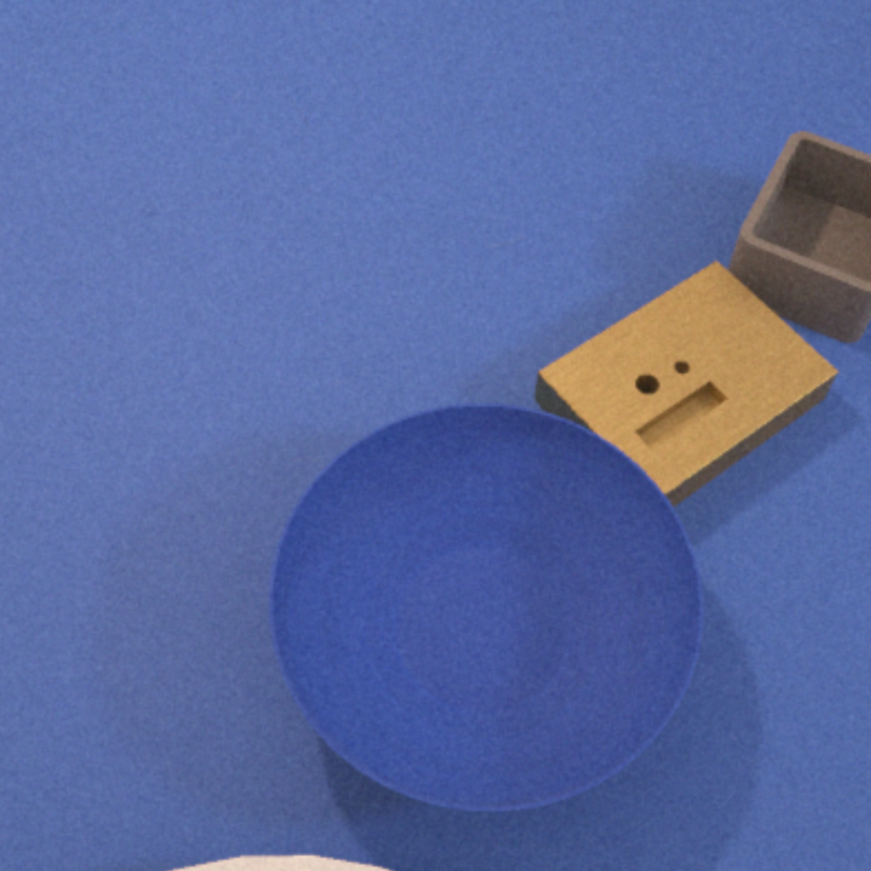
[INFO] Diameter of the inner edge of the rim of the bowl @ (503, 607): 15.6 cm
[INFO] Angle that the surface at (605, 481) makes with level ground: 50 degrees
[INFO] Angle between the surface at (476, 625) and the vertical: 90 degrees
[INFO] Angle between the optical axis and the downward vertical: 31 degrees
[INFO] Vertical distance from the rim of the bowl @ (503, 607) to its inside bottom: 3.9 cm
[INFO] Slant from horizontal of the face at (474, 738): 29 degrees
